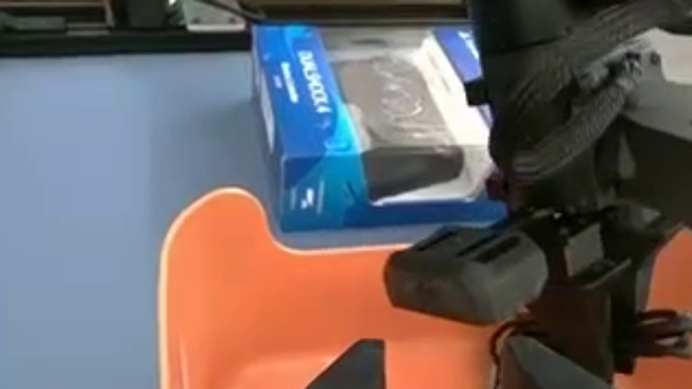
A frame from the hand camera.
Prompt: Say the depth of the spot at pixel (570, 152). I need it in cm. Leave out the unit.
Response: 25.0

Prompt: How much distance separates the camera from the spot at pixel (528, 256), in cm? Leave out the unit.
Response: 23.6

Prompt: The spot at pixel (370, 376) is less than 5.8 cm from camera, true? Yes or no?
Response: No

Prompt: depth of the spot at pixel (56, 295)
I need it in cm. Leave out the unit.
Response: 41.8

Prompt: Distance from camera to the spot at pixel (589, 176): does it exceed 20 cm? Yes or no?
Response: Yes

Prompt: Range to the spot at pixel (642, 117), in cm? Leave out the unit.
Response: 24.8

